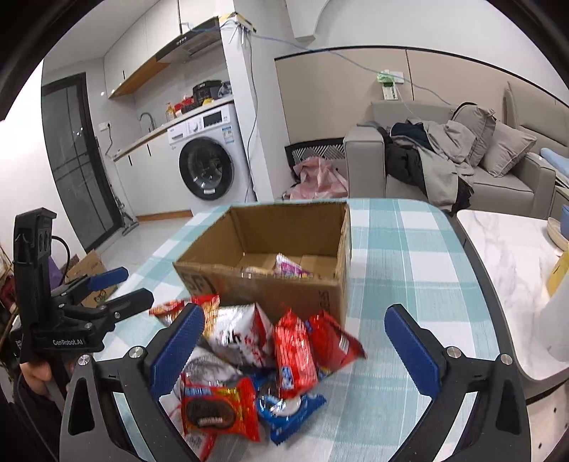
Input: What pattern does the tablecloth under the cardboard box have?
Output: The tablecloth has a checked pattern in pale blue and white.
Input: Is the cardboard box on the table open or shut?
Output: Open
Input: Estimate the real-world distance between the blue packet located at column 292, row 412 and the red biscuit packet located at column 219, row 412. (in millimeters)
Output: I get 66 millimetres.
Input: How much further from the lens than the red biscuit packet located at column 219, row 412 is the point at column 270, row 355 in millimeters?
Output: 49 millimetres more distance.
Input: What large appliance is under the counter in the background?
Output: A white front-loading washing machine is under the counter.
